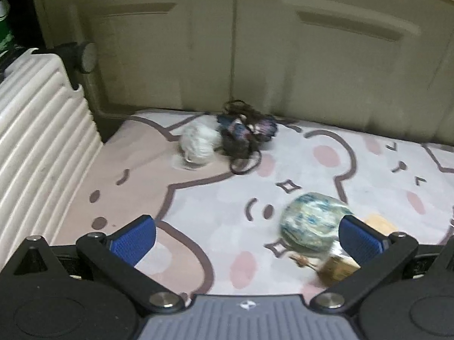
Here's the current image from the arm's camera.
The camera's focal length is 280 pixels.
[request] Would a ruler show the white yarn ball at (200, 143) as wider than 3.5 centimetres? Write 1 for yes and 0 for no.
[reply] 1
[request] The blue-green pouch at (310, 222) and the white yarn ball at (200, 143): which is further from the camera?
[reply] the white yarn ball
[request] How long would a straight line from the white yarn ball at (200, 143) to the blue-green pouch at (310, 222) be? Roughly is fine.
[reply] 19 centimetres
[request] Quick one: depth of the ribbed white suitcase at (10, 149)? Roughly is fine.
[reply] 24 centimetres
